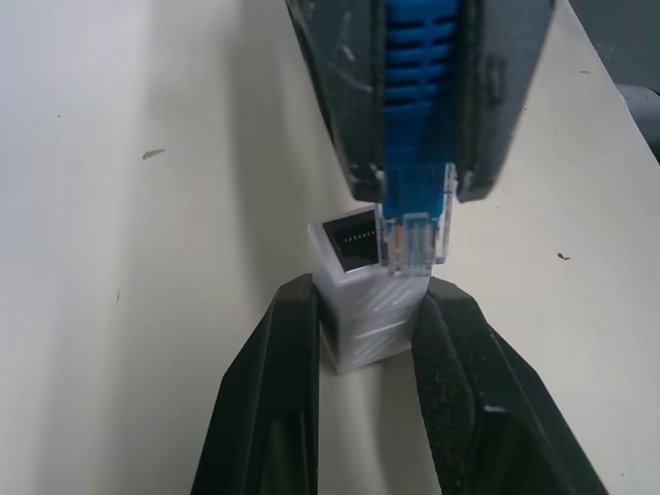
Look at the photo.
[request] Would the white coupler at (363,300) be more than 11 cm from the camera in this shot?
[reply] No.
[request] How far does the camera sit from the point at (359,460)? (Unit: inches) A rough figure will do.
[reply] ~3 in.
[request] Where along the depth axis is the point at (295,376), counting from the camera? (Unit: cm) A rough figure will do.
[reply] ~6 cm.
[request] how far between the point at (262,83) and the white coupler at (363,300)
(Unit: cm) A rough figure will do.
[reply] ~10 cm.
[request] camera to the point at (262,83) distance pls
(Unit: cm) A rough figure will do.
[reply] ~15 cm.
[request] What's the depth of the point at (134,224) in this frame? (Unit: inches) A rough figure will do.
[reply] ~5 in.
